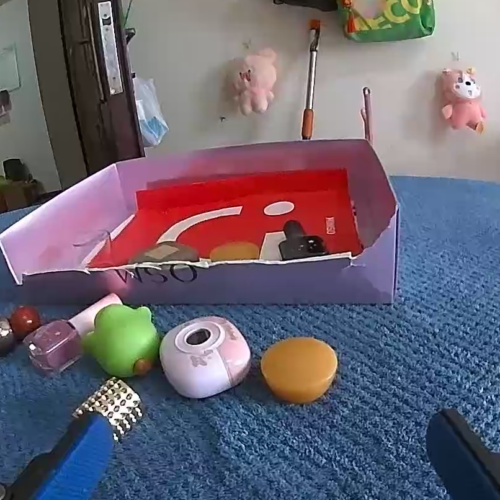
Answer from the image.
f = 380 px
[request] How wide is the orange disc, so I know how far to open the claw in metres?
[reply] 0.037 metres
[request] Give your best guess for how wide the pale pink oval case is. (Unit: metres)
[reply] 0.045 metres
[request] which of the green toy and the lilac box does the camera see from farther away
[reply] The lilac box
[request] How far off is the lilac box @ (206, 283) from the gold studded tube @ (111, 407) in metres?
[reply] 0.109 metres
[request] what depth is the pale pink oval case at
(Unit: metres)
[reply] 0.184 metres
